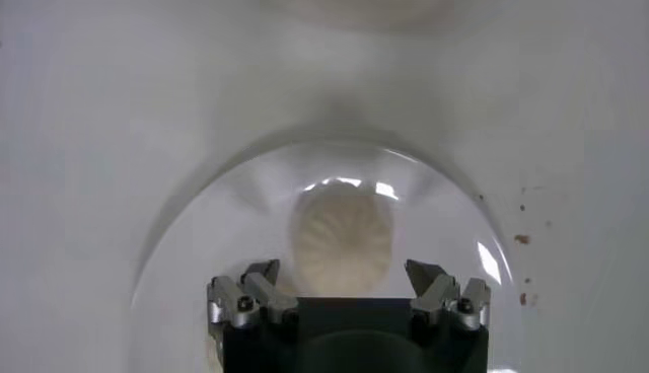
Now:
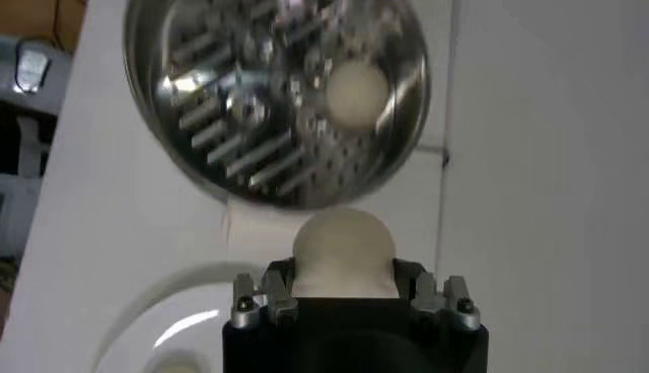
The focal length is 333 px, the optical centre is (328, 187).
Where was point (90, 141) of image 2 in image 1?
out of view
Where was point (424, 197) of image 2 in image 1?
out of view
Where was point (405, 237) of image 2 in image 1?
[610, 31]
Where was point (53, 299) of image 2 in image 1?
[50, 181]
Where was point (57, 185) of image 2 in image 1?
out of view
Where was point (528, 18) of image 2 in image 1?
out of view
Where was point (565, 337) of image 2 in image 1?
out of view
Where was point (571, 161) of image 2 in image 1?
out of view
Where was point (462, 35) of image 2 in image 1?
out of view
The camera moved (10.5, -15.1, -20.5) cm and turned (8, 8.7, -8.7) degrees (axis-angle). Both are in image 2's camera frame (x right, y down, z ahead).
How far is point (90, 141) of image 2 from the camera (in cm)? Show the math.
Same point in image 1: out of view, so can't triangulate
Depth by eye ≈ 46.0 cm
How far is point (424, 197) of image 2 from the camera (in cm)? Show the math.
Same point in image 1: out of view, so can't triangulate
Depth by eye ≈ 60.2 cm
